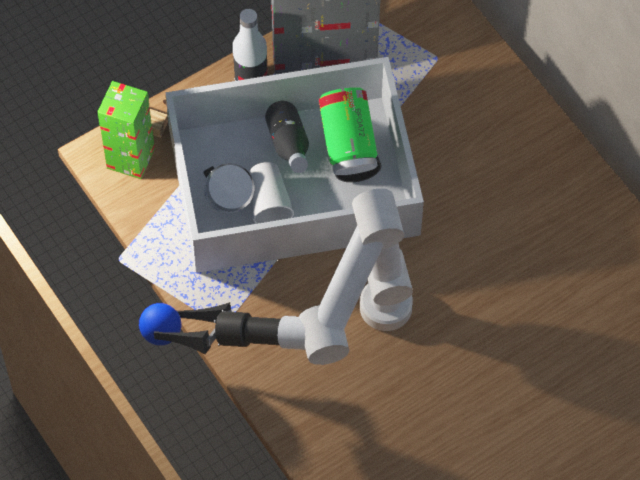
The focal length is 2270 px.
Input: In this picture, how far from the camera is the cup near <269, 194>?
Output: approximately 3.95m
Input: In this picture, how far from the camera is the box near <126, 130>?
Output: approximately 3.91m
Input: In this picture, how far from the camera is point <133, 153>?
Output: approximately 3.97m
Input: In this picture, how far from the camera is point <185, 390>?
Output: approximately 4.77m
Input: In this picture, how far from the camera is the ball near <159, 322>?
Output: approximately 3.76m
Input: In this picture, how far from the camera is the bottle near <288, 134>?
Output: approximately 3.93m
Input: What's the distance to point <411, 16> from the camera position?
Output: approximately 4.21m
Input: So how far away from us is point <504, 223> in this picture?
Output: approximately 4.01m
